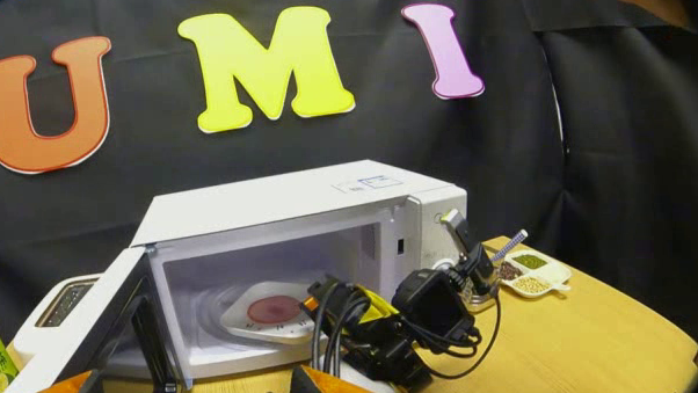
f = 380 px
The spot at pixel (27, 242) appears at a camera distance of 497 millimetres.
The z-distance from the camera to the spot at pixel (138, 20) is 569 millimetres.
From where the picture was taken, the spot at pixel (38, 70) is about 477 millimetres away.
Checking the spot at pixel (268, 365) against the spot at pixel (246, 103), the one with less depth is the spot at pixel (268, 365).
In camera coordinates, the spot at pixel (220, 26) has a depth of 653 millimetres.
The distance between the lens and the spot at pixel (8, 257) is 475 millimetres.
